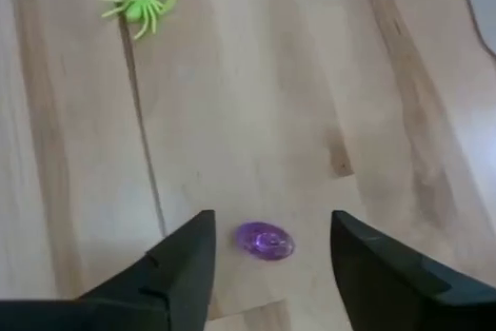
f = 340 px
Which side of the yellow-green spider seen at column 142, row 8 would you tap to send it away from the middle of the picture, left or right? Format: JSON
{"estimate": "right"}
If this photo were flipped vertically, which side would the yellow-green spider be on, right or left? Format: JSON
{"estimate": "left"}
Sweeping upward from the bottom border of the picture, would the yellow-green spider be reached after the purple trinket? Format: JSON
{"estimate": "yes"}
